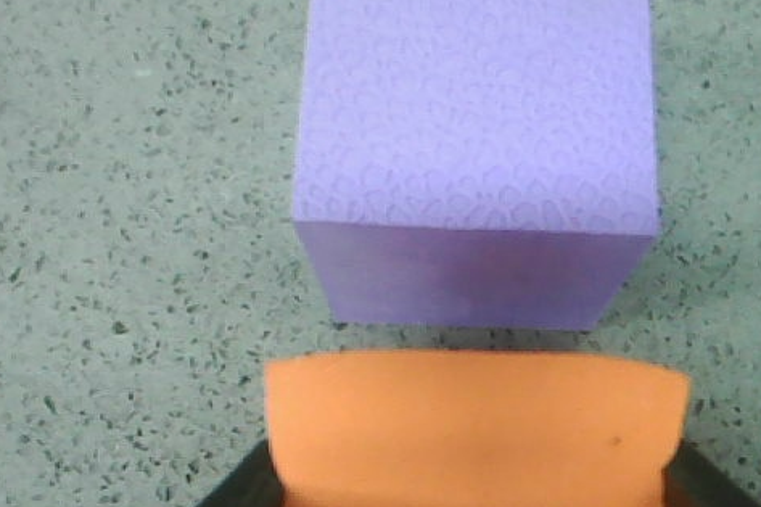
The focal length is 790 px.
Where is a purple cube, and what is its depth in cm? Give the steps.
Position in the image: (475, 177)
Endpoints: (298, 144), (654, 144)
Size in the image = 654 − 298 = 356 px
True size ≈ 5.9 cm
Distance from the camera = focal length × true size / size in the image = 790 × 5.9 / 356 = 13.1 cm
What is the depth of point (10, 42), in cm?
20.2
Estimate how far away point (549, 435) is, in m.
0.104
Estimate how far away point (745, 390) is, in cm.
18.2
